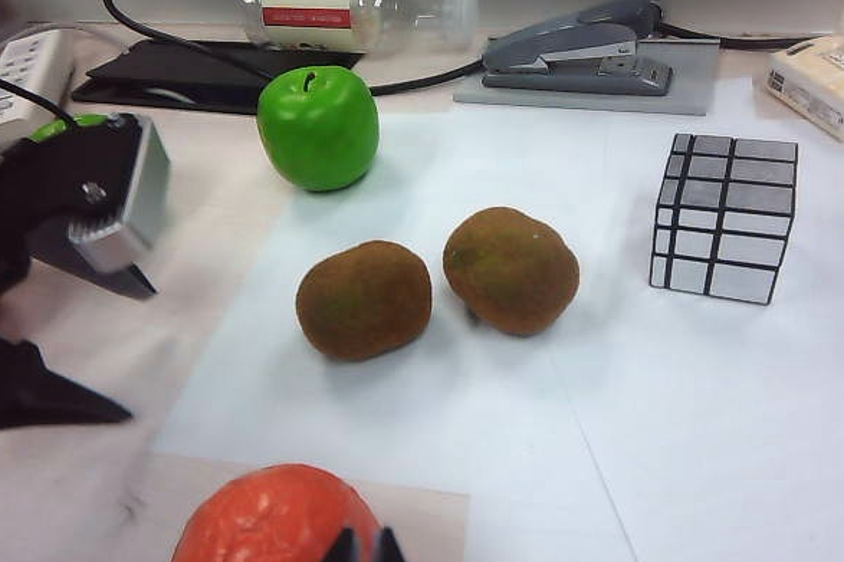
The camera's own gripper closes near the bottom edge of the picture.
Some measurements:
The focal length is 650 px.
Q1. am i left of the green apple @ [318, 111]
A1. No

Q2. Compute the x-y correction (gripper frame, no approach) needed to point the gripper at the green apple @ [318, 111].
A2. Left 6.5 cm / down 3.9 cm

